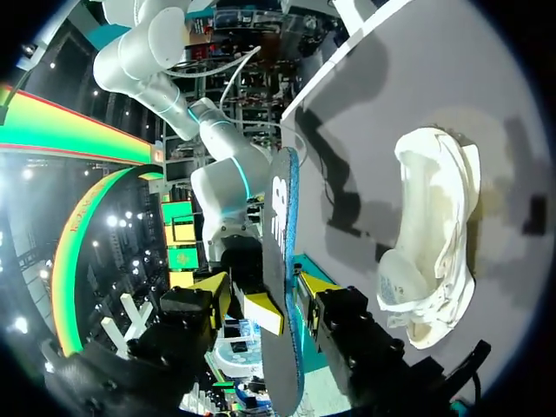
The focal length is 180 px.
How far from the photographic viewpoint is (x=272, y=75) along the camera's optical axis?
7.674 ft

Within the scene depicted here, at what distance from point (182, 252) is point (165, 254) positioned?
786mm

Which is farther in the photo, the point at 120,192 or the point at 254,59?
the point at 120,192

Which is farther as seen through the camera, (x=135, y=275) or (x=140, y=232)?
(x=140, y=232)

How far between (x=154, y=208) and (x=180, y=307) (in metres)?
7.209

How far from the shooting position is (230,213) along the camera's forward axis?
0.356 m

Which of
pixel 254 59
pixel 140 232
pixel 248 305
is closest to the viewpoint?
pixel 248 305

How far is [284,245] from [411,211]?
15.1 cm

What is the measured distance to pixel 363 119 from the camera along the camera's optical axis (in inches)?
12.39

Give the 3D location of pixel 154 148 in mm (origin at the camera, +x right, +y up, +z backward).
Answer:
(-4158, 2118, -5300)

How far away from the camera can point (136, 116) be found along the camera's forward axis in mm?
4335

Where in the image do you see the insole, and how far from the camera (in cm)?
(280, 260), 11.7 cm

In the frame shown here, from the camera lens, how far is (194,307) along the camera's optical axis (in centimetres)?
6.5

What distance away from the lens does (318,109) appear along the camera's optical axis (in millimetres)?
497

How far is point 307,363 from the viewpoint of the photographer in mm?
400

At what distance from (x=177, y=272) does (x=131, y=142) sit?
16.033ft

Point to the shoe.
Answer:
[430,253]

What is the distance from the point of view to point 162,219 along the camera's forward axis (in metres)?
5.954

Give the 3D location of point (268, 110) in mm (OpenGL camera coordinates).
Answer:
(-42, 1361, -2326)
